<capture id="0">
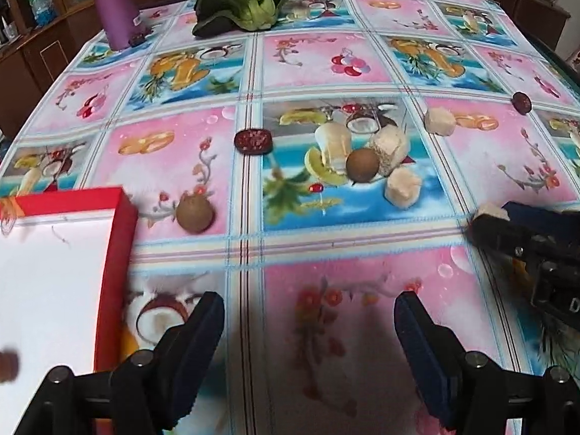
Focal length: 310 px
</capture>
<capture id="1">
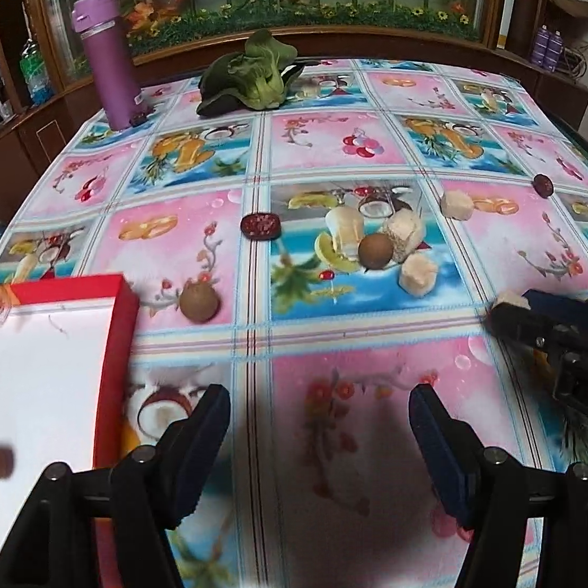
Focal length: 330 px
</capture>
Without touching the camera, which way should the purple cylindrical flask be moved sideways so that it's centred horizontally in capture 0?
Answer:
Right
